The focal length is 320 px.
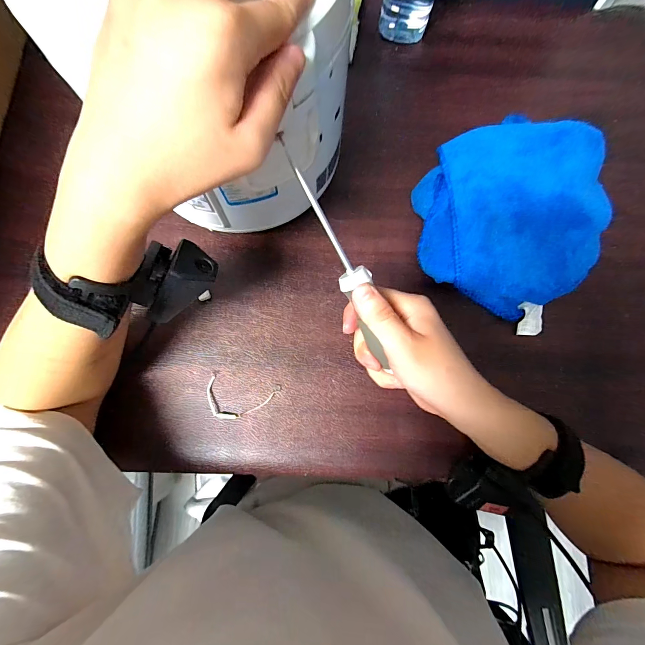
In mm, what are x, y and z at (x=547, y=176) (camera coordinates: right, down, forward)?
(219, -142, 316)

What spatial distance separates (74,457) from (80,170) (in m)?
0.21

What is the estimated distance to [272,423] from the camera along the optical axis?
32.8cm

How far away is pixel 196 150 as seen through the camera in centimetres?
14.8

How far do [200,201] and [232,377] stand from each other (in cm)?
17.2

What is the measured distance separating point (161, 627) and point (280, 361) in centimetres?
21.1

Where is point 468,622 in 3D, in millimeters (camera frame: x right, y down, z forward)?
(103, 210, 227)

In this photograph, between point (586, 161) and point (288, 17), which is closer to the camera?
point (288, 17)

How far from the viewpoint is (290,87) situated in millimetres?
167

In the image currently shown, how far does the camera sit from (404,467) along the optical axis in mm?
327

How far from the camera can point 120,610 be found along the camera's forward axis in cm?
20.5

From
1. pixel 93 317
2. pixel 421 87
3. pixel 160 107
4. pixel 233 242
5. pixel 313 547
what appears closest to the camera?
pixel 160 107

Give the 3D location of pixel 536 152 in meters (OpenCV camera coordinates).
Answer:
(0.208, -0.165, 0.314)

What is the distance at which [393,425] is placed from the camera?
331mm

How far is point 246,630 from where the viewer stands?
204 mm

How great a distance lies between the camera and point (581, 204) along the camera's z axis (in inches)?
12.65

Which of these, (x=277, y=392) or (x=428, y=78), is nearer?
(x=277, y=392)

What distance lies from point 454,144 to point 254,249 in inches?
9.46

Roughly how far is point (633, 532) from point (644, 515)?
18 millimetres

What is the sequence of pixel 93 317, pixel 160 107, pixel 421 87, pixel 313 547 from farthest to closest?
pixel 421 87 > pixel 313 547 > pixel 93 317 > pixel 160 107

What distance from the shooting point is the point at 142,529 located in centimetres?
41.1

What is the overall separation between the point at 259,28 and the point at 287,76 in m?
0.03

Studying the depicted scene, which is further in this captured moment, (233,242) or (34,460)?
(233,242)
